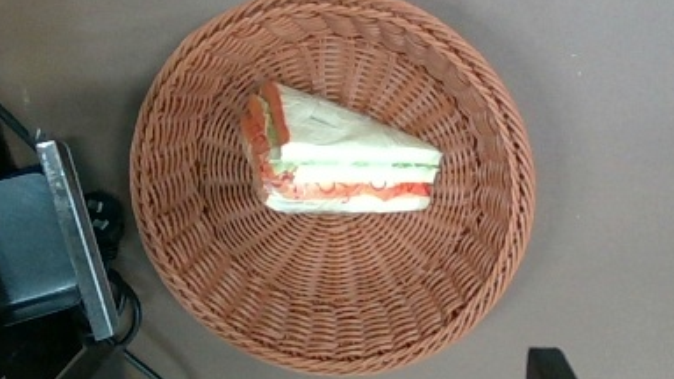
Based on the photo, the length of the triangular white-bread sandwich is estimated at five inches.
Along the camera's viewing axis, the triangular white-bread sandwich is seventeen inches out.
